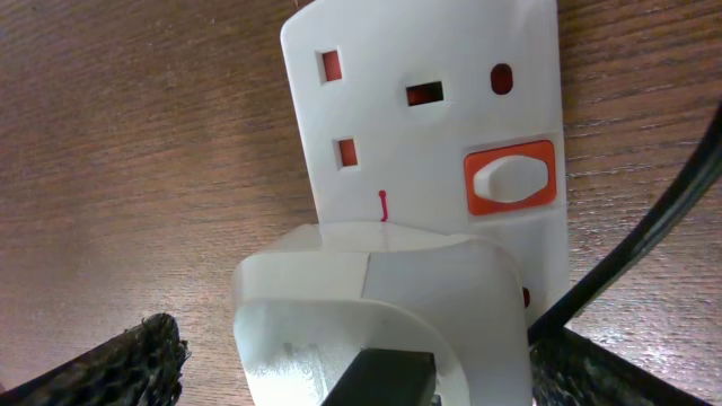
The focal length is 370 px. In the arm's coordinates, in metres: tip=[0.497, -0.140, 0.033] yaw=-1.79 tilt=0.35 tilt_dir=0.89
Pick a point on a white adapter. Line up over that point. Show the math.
White adapter: pixel (424, 74)
Going straight down, the gripper lands at: (356, 336)
Offset right in the picture ~ 0.012 m
Offset up in the picture ~ 0.064 m
Picture right, in the arm's axes = (cos(yaw), sin(yaw)) = (cos(-1.79), sin(-1.79)) = (-0.217, -0.976)
Picture up, in the arm's axes = (-sin(yaw), cos(yaw)) = (0.976, -0.217)
Move = offset right * picture right + offset up * picture up = 0.012 * (-0.217, -0.976) + 0.064 * (0.976, -0.217) = (0.060, -0.026) m
Target = tip + move = (0.497, -0.140) + (0.060, -0.026) = (0.557, -0.166) m
Length of the move = sqrt(0.060**2 + (-0.026)**2) = 0.065 m
Lined up before the move (within 0.02 m)? 0.065 >= 0.02, so no
